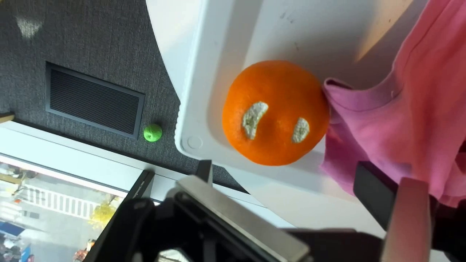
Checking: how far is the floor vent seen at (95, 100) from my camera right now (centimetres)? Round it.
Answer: 122 centimetres
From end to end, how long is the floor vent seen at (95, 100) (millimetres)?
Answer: 448 millimetres
